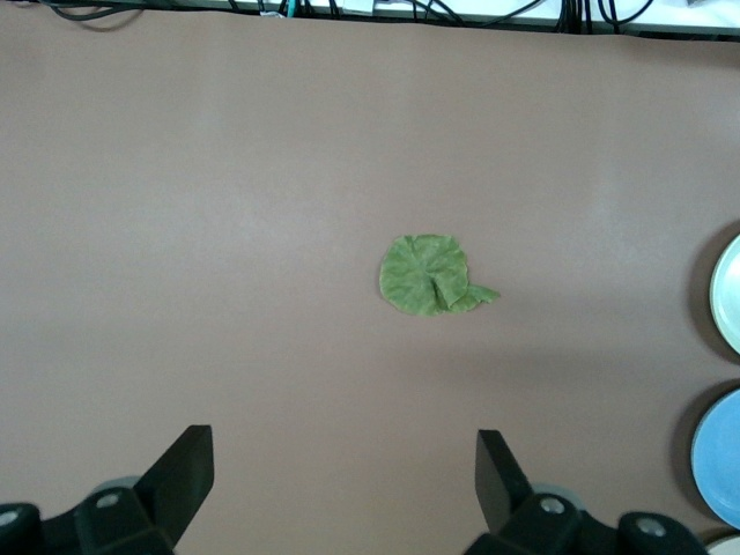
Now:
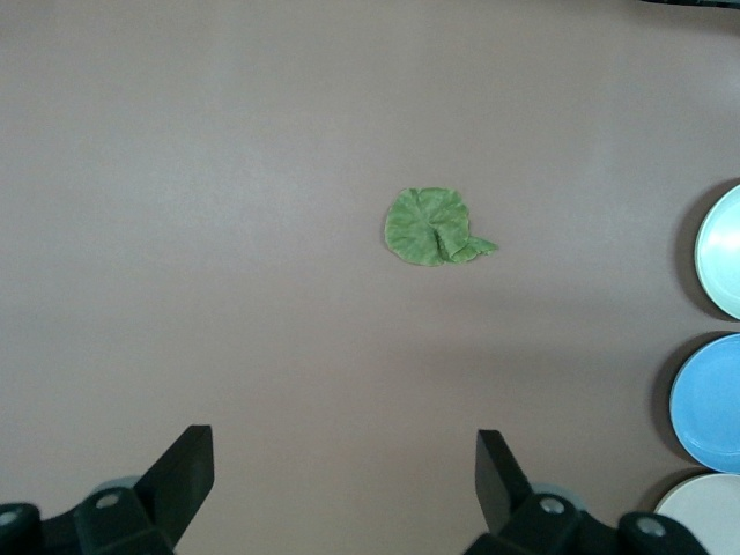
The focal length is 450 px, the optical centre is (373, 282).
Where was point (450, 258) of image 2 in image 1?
[449, 308]
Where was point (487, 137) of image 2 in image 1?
[484, 180]
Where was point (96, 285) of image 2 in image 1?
[84, 340]
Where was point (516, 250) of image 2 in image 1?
[518, 297]
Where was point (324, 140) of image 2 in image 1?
[315, 188]
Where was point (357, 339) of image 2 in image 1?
[354, 393]
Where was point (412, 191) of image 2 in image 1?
[407, 238]
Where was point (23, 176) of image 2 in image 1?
[11, 231]
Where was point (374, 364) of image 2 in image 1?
[371, 419]
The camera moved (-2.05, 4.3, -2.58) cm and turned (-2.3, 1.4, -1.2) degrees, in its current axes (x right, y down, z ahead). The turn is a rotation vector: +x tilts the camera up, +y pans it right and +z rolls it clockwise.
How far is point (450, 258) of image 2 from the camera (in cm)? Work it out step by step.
Match in image 1: (449, 308)
Lens distortion: small
Corrected for the turn = (449, 308) rotated by (2.3, -1.4, 1.2) degrees = (437, 291)
Shift in y = 291 − 258 = 33 px
Pixels from centre = 291 − 282 = 9 px
Depth = (focal length × move down − pixels from centre × move ahead) ÷ shift = (450 × 4.3 − 9 × (-2.58)) ÷ 33 = (1935 − (-23.22)) ÷ 33 = 1958.22 ÷ 33 = 59.3 cm
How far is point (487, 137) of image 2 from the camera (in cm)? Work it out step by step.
Match in image 1: (484, 180)
Lens distortion: small
Corrected for the turn = (484, 180) rotated by (2.3, -1.4, 1.2) degrees = (476, 164)
Shift in y = 164 − 137 = 27 px
Pixels from centre = 164 − 282 = -118 px
Depth = (focal length × move down − pixels from centre × move ahead) ÷ shift = (450 × 4.3 − (-118) × (-2.58)) ÷ 27 = (1935 − 304.44) ÷ 27 = 1630.56 ÷ 27 = 60.4 cm
